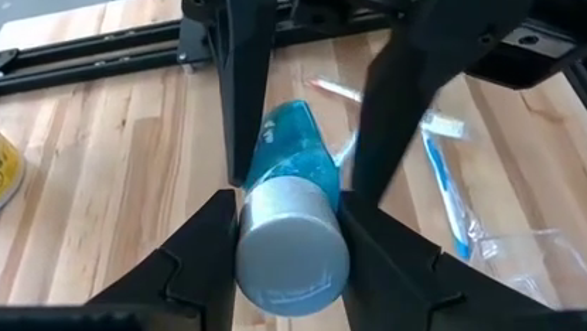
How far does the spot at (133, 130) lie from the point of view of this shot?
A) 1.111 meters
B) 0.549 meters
B)

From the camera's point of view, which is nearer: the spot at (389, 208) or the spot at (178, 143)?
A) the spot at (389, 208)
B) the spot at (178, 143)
A)

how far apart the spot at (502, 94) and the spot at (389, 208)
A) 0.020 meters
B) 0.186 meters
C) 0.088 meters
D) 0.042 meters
B)

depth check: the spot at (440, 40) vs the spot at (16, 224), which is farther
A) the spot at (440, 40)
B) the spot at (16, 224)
B)

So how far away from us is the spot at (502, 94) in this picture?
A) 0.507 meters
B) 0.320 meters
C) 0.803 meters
A)

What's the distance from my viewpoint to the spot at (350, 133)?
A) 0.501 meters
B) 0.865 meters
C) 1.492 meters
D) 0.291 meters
A)

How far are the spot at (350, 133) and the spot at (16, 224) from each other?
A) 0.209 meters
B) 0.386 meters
B)

